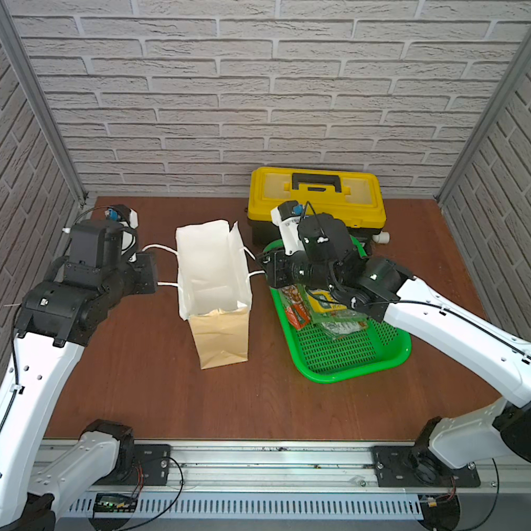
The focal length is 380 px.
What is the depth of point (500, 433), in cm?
48.4
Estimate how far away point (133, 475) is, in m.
0.734
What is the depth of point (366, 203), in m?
0.983
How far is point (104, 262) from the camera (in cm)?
50.4
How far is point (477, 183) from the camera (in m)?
1.095
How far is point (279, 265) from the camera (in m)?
0.644
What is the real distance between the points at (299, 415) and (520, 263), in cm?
64.2
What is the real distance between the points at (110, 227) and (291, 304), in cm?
54.2
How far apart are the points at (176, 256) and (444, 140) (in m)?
0.860
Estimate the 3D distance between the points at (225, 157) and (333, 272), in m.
0.701
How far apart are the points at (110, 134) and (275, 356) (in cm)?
76.0
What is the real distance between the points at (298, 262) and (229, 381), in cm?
39.8
